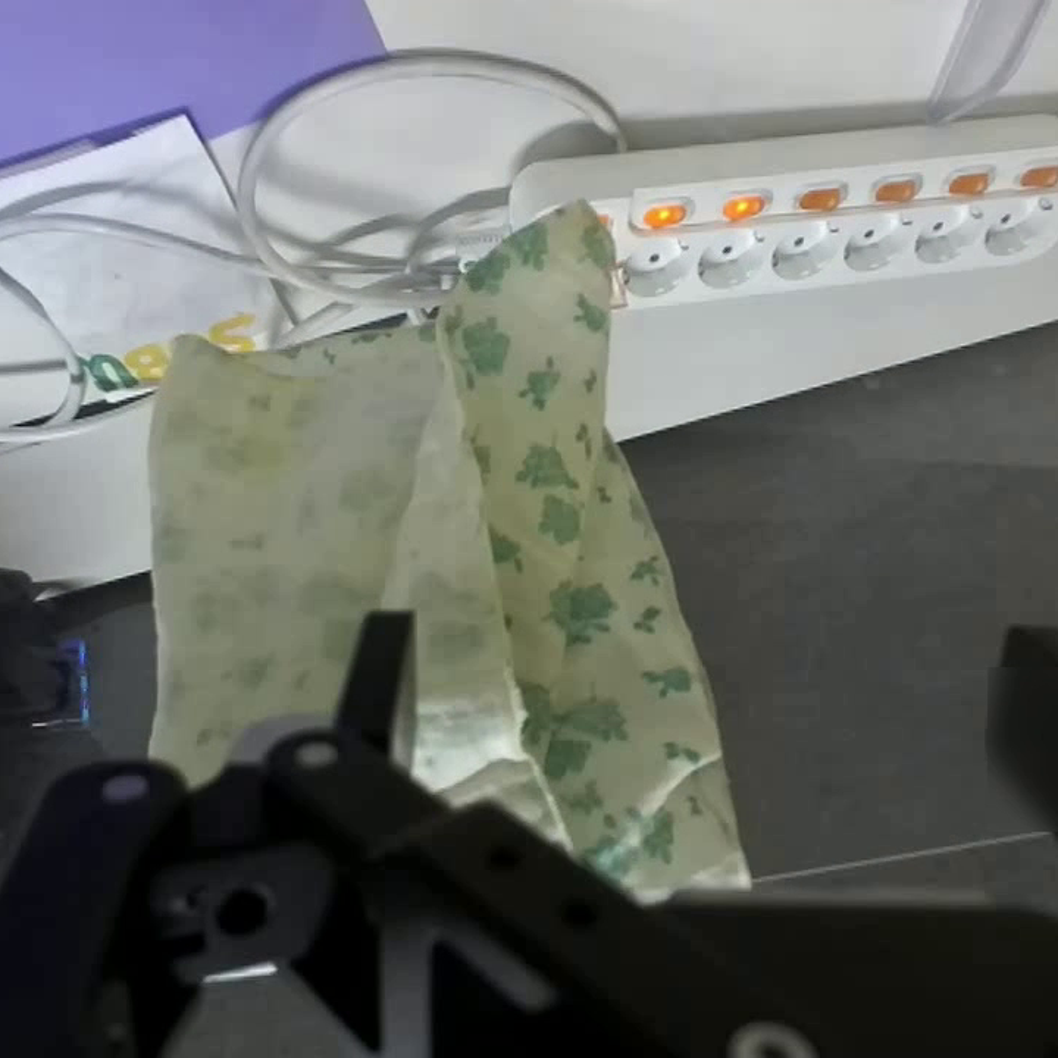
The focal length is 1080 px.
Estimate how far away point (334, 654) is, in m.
0.26
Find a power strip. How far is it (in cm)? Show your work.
Position in the image: (885, 203)
Opposite edges: (794, 138), (808, 288)
Apparent span = sqrt((808 - 794)**2 + (288 - 138)**2) = 151 px
Physical span ~ 8.3 cm
Depth = focal length * physical span / apparent span = 1080 * 8.3 / 151 = 59.4 cm
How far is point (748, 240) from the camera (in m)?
0.58
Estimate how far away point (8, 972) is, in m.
0.08
